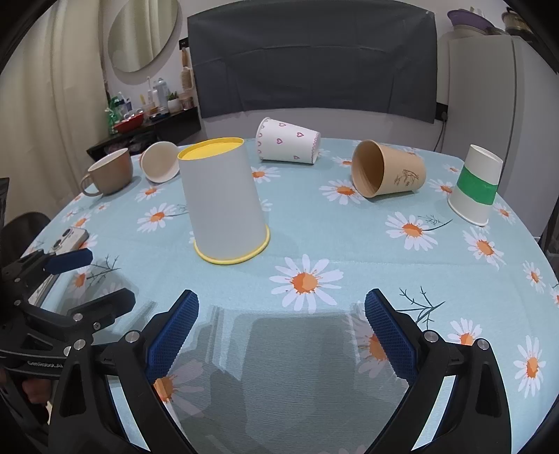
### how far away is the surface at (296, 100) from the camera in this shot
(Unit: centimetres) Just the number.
82.1

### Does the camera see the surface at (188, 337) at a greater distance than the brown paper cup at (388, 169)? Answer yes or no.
no

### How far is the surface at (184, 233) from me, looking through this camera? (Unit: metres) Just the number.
0.218

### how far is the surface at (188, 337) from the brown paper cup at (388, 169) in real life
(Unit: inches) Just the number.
9.5

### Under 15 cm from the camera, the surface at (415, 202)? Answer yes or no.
no

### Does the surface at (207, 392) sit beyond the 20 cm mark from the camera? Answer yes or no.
no

